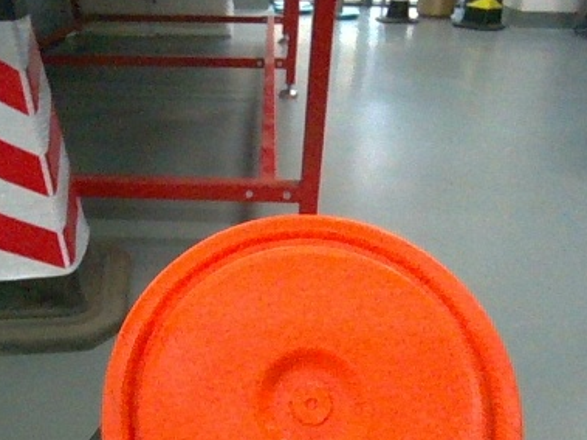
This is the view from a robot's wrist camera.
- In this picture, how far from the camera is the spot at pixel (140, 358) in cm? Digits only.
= 6.7
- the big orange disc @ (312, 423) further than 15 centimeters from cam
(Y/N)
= N
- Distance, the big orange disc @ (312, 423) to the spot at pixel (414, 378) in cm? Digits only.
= 1.2
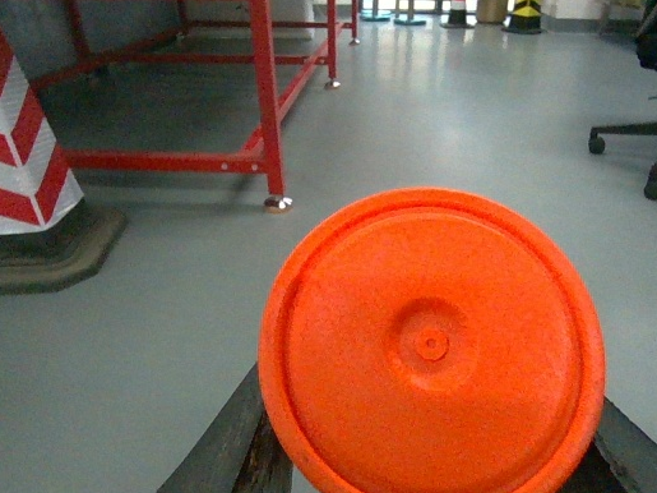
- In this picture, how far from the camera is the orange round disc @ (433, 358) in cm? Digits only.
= 6.6
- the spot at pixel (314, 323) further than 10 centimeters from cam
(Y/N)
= N
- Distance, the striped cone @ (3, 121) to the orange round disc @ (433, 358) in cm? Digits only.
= 120.8
